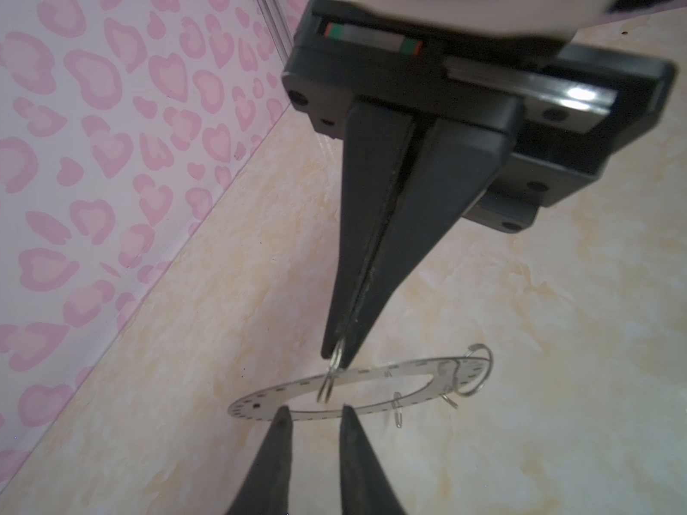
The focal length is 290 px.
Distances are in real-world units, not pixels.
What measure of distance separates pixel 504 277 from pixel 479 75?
0.798 ft

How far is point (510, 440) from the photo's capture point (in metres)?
0.220

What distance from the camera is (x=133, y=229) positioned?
0.456m

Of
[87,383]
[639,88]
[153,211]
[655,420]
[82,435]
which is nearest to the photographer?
[639,88]

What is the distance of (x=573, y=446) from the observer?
210 millimetres

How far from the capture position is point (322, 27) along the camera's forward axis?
0.092 metres

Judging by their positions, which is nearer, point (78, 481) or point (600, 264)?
point (600, 264)

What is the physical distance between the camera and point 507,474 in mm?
210

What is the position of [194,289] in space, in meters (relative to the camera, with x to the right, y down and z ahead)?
(-0.231, 0.046, 0.424)

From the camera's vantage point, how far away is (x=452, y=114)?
80 mm

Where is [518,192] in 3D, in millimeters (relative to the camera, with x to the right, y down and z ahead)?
(64, -23, 114)

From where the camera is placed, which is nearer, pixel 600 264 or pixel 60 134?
pixel 600 264

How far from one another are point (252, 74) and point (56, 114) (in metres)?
0.387

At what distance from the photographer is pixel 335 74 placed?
0.286 ft

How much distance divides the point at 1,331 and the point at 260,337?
13.60 inches

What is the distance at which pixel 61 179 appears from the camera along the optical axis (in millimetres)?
366

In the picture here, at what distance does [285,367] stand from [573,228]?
31.0 centimetres

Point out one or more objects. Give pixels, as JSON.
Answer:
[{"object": "key ring", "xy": [380, 379]}]
